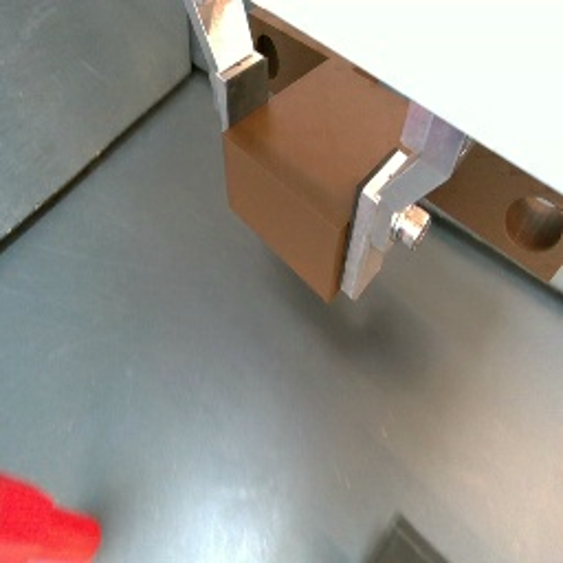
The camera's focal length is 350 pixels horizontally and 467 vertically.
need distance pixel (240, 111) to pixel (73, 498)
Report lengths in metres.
0.166
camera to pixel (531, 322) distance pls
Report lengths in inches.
8.0
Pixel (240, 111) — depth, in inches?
6.0
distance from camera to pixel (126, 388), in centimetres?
19.7
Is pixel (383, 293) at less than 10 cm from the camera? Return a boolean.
false
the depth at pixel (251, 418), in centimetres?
18.7
